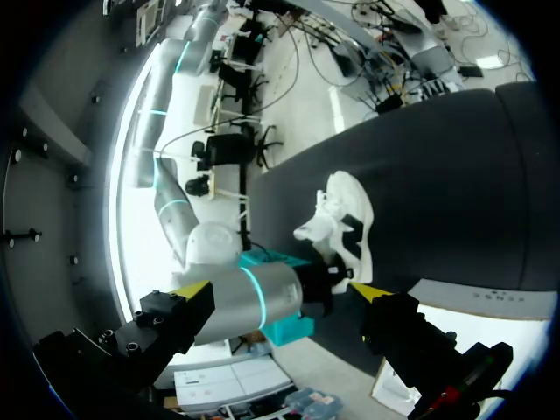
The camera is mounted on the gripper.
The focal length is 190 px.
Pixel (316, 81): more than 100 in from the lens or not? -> No.
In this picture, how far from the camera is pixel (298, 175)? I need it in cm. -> 65
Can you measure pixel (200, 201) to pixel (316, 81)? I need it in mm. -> 2623
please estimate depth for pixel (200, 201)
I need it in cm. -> 306
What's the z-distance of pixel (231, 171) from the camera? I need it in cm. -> 337
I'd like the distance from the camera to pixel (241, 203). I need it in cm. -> 345
